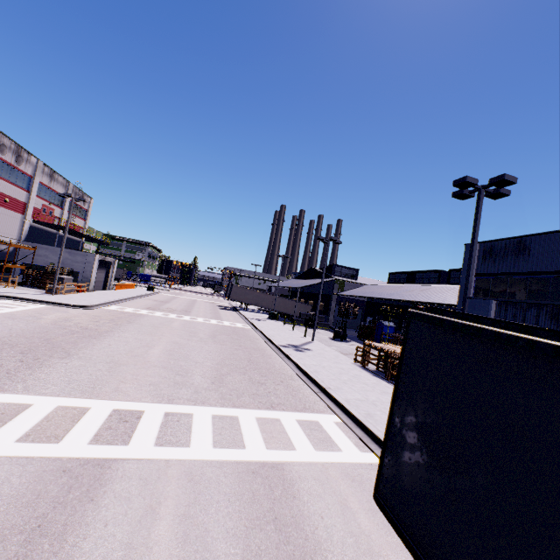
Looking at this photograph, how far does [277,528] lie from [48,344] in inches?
528

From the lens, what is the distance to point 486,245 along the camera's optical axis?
65.2ft

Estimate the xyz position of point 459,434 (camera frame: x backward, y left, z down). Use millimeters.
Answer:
(-2945, -1891, 1625)

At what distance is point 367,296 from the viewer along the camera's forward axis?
35.6 m

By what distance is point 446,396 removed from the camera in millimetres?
3172

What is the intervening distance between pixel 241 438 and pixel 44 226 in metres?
43.7

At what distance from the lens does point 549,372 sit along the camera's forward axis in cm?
231

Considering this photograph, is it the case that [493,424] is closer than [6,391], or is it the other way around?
[493,424]

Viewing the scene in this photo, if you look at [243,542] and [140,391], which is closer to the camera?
[243,542]

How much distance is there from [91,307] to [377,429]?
84.5 feet

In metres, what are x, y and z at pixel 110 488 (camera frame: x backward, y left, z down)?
(-5.20, 3.14, 3.88)

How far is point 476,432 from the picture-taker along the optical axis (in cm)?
279

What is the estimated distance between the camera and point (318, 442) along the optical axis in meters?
8.23

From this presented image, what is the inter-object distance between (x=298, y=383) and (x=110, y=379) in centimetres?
795

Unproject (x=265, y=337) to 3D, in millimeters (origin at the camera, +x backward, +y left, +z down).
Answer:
(-25062, 1292, 5130)

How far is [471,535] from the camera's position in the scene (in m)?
2.66

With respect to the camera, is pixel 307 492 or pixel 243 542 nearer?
pixel 243 542

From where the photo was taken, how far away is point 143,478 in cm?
560

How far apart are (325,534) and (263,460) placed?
7.30ft

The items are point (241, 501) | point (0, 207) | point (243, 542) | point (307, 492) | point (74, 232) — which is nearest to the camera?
point (243, 542)

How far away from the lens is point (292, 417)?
378 inches

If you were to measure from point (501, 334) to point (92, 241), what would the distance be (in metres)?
59.6

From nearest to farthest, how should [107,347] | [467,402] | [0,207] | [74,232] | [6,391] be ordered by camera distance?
[467,402] → [6,391] → [107,347] → [0,207] → [74,232]
